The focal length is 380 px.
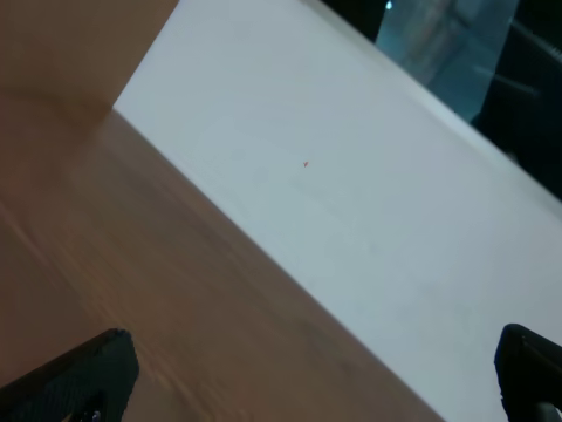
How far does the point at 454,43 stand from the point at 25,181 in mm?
642

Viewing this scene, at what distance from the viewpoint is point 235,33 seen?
2.128 ft

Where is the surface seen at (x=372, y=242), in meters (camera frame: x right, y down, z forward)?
(0.152, 0.051, 0.617)

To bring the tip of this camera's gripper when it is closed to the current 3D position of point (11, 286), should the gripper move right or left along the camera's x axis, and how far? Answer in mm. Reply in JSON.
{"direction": "left", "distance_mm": 216}

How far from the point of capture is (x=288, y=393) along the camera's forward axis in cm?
41.5

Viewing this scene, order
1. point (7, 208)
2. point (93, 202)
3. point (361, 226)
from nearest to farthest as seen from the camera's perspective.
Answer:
point (7, 208), point (93, 202), point (361, 226)

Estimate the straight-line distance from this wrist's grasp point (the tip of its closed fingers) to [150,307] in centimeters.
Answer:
32.7

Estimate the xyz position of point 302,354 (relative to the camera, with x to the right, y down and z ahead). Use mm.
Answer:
(29, 185, 489)

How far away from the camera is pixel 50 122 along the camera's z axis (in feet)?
1.76

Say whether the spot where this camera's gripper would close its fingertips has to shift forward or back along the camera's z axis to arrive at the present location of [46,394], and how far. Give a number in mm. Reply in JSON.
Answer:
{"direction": "back", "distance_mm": 27}

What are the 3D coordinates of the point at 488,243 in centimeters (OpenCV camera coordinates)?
(31.9, 4.9, 55.9)

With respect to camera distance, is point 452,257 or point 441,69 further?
point 441,69

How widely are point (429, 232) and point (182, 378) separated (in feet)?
1.38

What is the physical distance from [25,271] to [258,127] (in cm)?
41.9

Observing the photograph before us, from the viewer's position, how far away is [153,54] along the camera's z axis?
0.70 metres

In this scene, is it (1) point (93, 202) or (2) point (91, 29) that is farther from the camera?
(2) point (91, 29)

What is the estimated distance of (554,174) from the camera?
601mm

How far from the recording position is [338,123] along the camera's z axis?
2.004ft

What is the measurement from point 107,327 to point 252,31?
0.51 metres

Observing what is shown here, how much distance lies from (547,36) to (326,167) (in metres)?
0.42

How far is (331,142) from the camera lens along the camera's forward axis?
0.62m

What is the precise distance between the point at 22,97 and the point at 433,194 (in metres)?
0.61

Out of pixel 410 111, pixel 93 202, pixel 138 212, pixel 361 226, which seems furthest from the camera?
pixel 361 226

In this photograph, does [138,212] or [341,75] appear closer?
[138,212]

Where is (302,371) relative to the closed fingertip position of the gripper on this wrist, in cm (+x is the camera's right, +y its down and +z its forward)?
(2.1, 16.1, 36.7)

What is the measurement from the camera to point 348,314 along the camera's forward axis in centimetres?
64.5

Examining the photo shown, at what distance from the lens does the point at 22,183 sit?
16.11 inches
